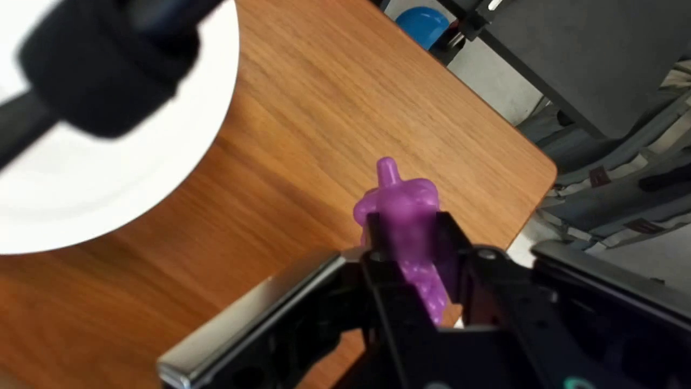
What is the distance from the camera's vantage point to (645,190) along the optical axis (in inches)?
33.25

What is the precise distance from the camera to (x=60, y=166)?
0.241m

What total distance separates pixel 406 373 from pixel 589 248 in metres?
1.141

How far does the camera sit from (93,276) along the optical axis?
256 mm

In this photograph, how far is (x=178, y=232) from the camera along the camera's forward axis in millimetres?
265

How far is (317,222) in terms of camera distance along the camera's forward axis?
0.279 meters

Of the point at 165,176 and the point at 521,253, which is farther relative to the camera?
the point at 521,253

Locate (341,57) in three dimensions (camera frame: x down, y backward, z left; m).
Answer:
(-0.098, -0.282, 0.002)

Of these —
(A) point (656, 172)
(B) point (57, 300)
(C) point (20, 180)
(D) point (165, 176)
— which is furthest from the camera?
(A) point (656, 172)

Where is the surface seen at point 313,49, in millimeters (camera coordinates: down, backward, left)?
(-102, -279, 22)

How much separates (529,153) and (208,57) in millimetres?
237

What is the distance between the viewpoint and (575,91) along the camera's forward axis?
1.194 ft

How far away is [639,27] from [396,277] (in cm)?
41.3

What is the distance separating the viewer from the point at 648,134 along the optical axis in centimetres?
75.2

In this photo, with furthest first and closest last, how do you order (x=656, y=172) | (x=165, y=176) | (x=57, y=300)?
(x=656, y=172) → (x=57, y=300) → (x=165, y=176)

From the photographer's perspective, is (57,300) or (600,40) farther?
(600,40)

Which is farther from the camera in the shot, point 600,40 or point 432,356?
point 600,40

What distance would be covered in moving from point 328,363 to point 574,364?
9.11 inches

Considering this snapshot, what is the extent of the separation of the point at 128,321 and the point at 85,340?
0.028m

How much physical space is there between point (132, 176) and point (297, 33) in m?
0.145

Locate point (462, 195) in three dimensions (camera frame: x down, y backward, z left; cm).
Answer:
(0.0, -29.5, -8.7)

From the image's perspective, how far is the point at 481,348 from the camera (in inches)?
3.57

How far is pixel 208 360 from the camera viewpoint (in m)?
0.084
